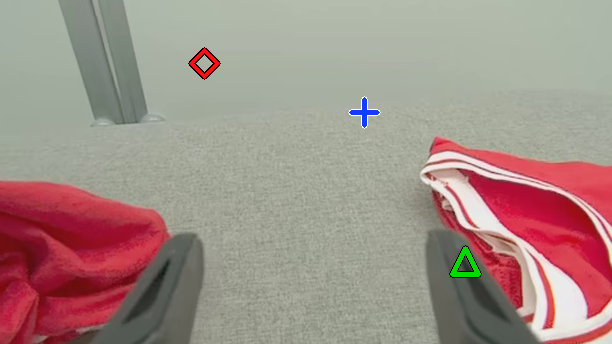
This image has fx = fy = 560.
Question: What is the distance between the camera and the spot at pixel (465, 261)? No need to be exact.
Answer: 10 centimetres

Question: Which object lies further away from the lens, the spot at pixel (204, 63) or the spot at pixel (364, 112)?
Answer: the spot at pixel (204, 63)

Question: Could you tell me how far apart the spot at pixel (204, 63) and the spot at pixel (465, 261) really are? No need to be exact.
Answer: 68 centimetres

